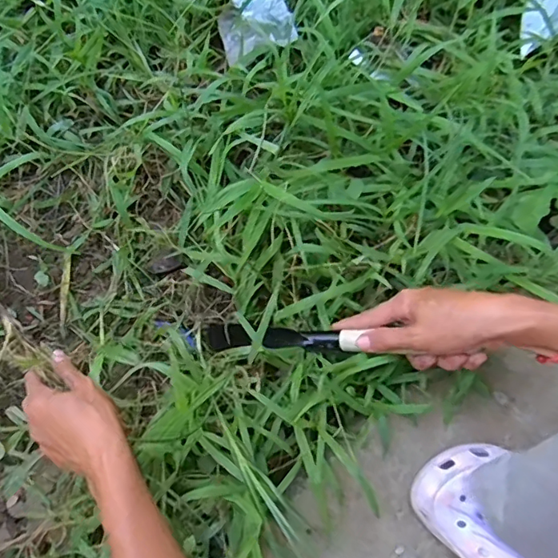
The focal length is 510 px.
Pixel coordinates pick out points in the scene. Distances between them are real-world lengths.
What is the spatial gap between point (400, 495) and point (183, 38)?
553mm

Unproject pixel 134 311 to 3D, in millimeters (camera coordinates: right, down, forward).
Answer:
(-177, 38, 597)

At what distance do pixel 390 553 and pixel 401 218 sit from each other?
1.046 ft

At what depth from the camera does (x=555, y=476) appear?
334mm

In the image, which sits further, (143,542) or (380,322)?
(380,322)

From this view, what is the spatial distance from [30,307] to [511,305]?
1.680ft

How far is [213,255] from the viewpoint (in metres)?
0.516

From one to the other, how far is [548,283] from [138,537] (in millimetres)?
452

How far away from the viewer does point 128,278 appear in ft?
1.958

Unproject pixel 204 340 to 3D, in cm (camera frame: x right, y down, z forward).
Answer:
(-8.8, 7.0, 58.3)

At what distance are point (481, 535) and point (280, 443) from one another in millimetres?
186

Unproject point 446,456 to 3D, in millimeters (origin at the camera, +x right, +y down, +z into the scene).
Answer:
(152, 164, 511)

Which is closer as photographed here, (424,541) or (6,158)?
(424,541)

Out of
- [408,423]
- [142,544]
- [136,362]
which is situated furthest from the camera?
[408,423]

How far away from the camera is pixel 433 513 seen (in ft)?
1.607

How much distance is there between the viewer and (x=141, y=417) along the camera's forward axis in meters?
0.578

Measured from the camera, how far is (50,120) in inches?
23.75

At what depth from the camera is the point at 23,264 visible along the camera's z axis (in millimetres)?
600

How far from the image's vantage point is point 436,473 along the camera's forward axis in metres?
0.499

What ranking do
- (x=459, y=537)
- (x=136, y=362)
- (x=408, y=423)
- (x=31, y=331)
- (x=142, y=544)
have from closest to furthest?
(x=142, y=544)
(x=136, y=362)
(x=459, y=537)
(x=408, y=423)
(x=31, y=331)

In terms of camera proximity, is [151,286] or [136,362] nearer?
[136,362]

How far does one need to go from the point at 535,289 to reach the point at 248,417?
0.302 meters

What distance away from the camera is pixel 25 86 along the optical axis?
58.3 centimetres
